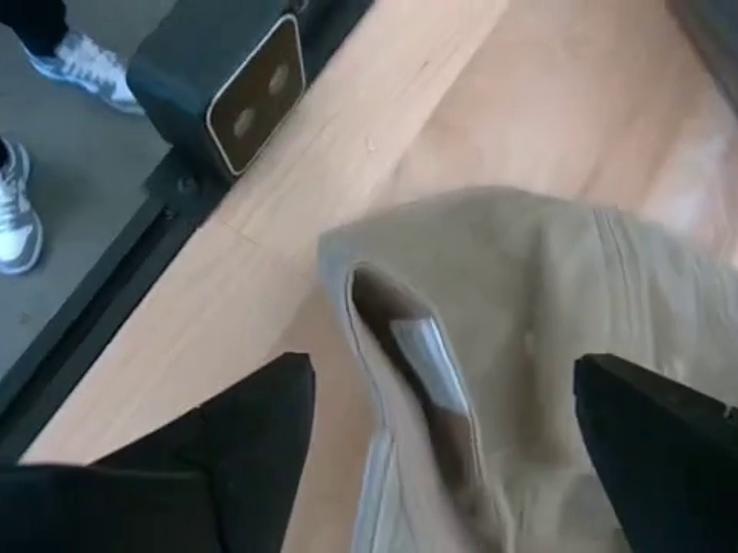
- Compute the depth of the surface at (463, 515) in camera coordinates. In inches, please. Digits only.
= 6.1
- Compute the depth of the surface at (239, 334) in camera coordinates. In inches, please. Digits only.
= 6.7
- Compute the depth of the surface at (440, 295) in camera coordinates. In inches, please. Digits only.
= 6.8
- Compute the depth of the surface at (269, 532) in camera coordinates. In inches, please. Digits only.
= 3.1
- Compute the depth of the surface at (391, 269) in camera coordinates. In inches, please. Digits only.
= 6.4
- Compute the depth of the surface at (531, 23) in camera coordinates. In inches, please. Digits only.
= 8.1
